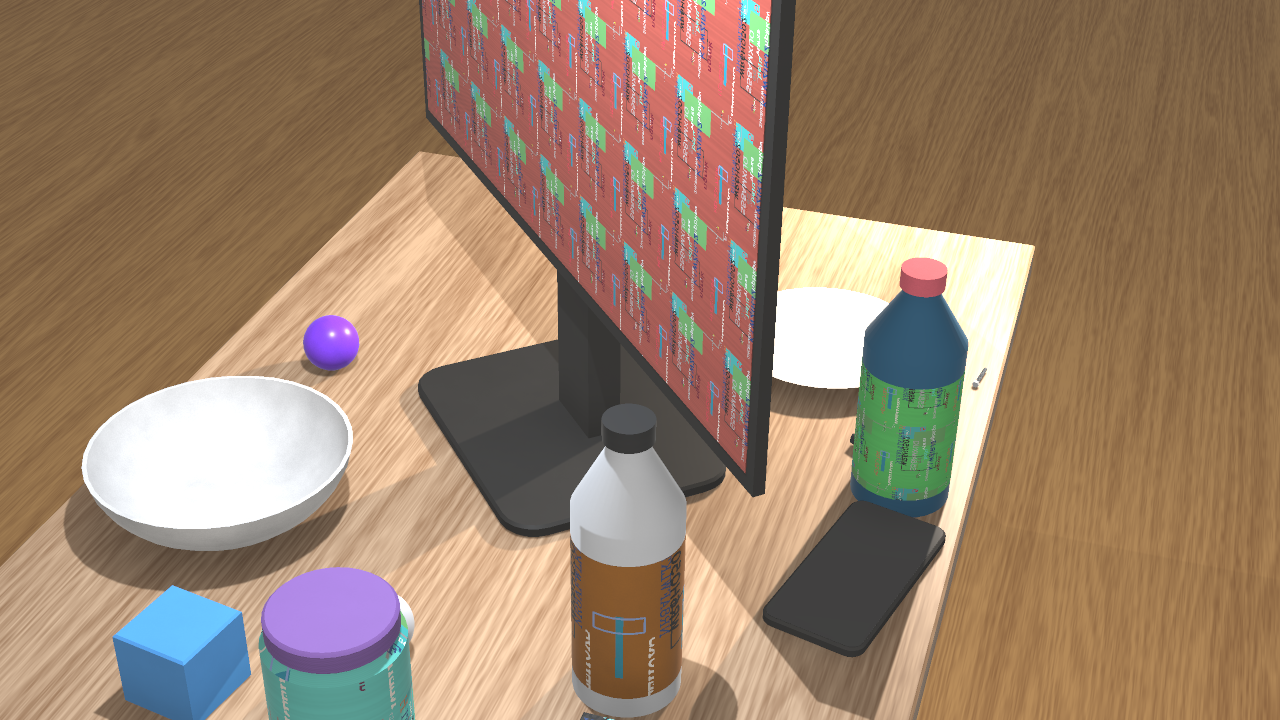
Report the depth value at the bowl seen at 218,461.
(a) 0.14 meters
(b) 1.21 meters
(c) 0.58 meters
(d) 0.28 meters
b
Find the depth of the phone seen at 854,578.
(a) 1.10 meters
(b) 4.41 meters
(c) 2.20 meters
a
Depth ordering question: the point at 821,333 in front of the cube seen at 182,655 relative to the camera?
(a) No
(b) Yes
a
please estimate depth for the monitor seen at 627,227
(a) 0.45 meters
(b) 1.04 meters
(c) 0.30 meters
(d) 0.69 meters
b
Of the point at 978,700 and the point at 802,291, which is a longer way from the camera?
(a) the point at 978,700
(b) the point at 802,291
a
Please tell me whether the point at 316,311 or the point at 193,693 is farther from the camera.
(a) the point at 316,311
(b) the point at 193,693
a
